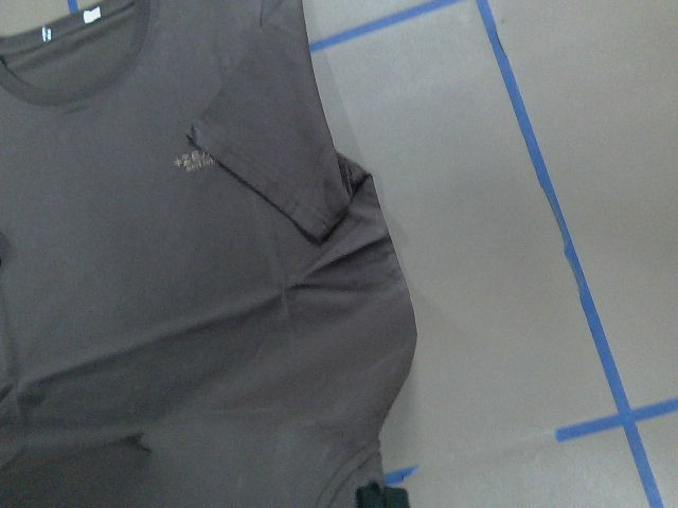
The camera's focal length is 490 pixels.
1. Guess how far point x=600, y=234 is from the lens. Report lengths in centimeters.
41.8 cm.
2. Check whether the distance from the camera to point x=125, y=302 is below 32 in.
Yes.
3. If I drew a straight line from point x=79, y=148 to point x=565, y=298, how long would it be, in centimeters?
47.5 cm.
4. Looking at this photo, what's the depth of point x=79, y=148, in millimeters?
483 mm.
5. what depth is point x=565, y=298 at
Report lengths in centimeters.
41.6 cm.
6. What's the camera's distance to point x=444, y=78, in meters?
0.457 m.
